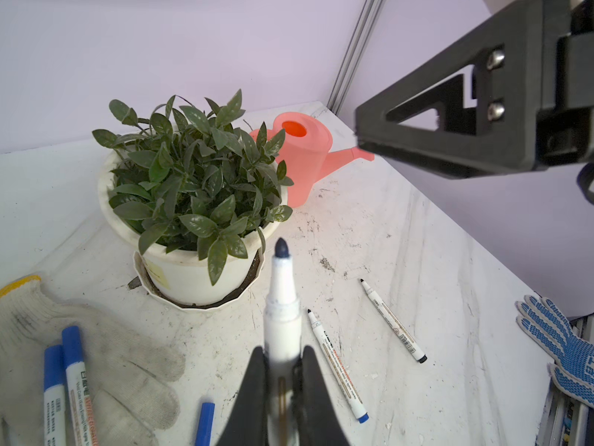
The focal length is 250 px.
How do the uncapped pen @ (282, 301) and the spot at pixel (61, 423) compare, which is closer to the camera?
uncapped pen @ (282, 301)
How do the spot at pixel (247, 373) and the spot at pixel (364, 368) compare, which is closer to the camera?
spot at pixel (247, 373)
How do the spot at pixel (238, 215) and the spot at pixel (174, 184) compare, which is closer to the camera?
spot at pixel (174, 184)
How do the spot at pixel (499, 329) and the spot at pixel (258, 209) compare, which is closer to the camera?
spot at pixel (258, 209)
